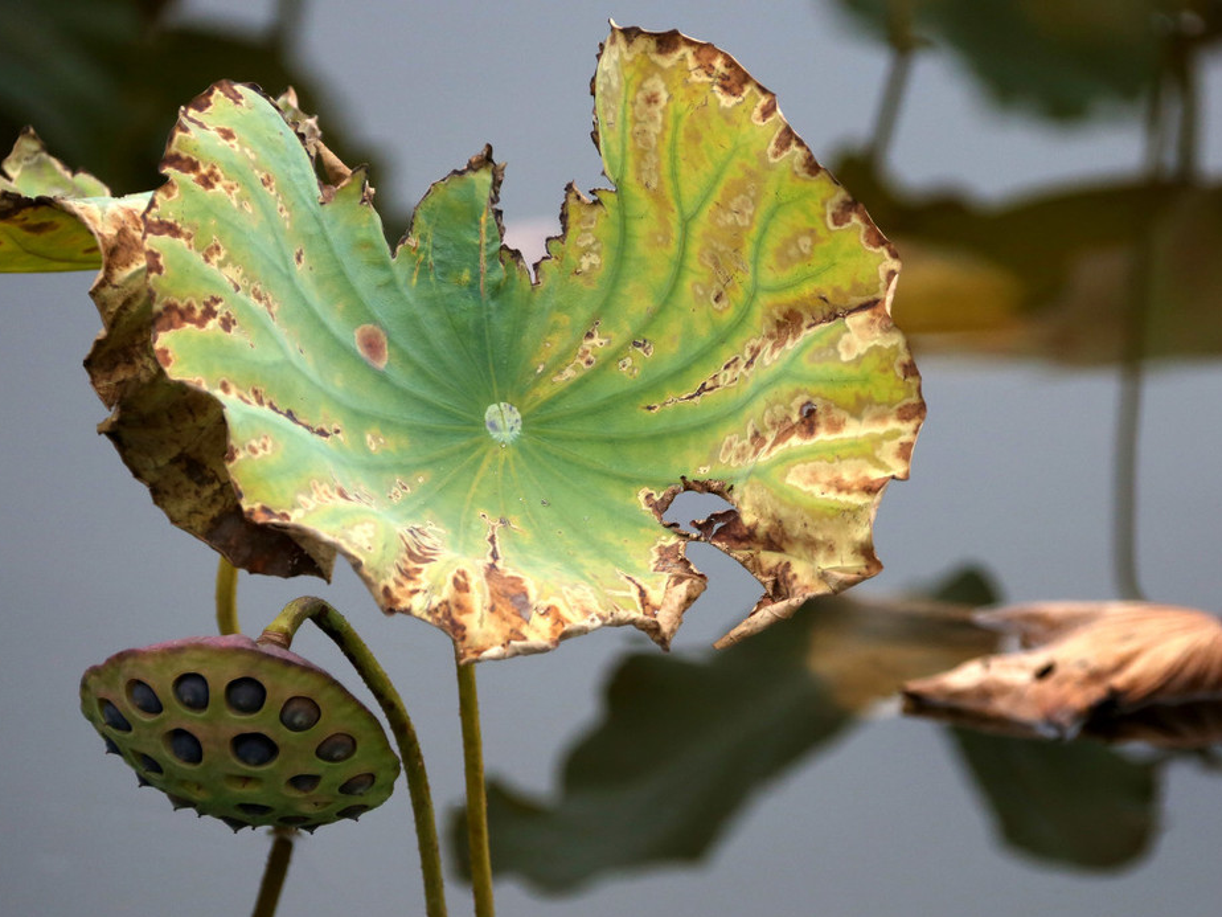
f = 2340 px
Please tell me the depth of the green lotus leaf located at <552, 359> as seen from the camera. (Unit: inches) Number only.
30.3
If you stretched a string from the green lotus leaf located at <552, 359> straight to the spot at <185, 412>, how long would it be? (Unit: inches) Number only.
4.8
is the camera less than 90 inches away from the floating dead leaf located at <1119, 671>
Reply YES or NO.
YES.
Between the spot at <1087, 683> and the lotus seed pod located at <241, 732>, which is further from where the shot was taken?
spot at <1087, 683>
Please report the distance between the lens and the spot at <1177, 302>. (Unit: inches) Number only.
60.1
